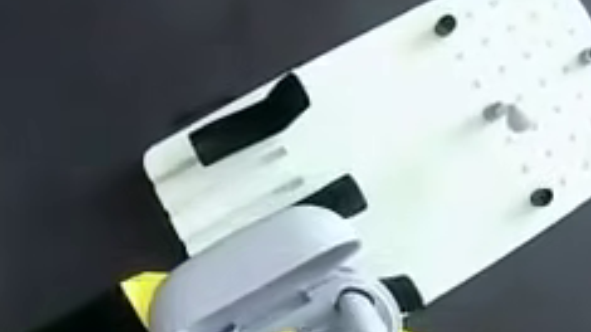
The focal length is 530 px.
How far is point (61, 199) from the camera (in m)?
0.30
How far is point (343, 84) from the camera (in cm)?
31.3
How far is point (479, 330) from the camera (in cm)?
31.1
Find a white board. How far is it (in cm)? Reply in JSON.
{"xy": [401, 101], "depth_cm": 31.5}
